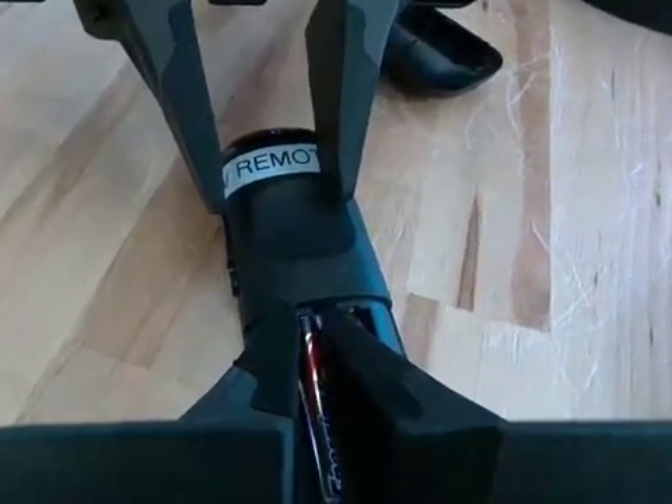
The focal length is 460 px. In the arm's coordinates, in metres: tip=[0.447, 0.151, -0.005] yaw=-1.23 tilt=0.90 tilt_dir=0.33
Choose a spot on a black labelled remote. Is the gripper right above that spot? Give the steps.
Black labelled remote: pixel (296, 230)
Going straight down, the gripper lands at: (311, 353)
Offset right in the picture ~ -0.005 m
Offset up in the picture ~ 0.026 m
Picture right, in the arm's axes = (cos(yaw), sin(yaw)) = (cos(-1.23), sin(-1.23)) = (0.334, -0.942)
Picture up, in the arm's axes = (-sin(yaw), cos(yaw)) = (0.942, 0.334)
Move = offset right * picture right + offset up * picture up = -0.005 * (0.334, -0.942) + 0.026 * (0.942, 0.334) = (0.023, 0.013) m
Target = tip + move = (0.447, 0.151) + (0.023, 0.013) = (0.470, 0.164) m
Distance to move = sqrt(0.023**2 + 0.013**2) = 0.026 m
Lined up (within 0.02 m)? 0.026 >= 0.02, so no
